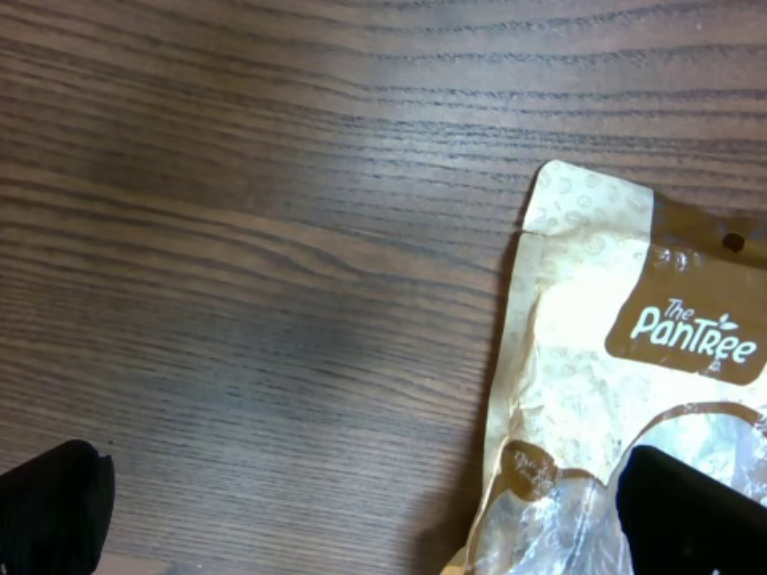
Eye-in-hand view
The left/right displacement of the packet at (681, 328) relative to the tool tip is 124 millimeters to the right.
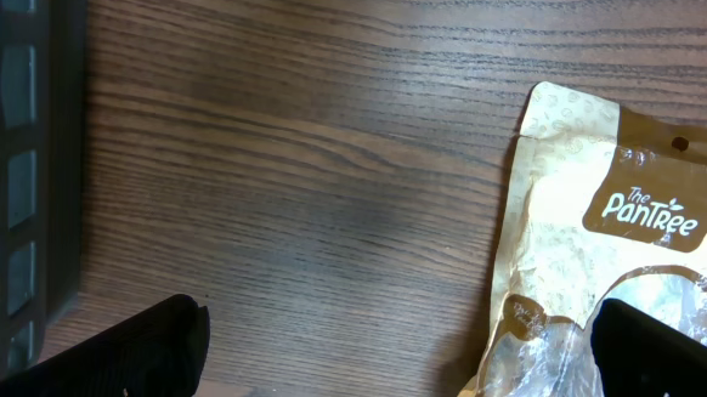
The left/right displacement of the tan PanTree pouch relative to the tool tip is 127 millimeters to the right.
